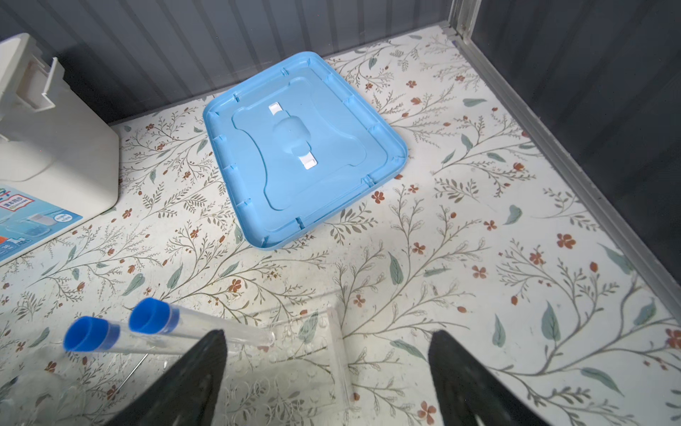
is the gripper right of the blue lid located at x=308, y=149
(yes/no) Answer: yes
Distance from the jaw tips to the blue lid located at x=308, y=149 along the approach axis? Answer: approximately 30.1 cm
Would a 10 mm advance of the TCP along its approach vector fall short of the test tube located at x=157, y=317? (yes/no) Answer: yes
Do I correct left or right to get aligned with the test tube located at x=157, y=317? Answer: left
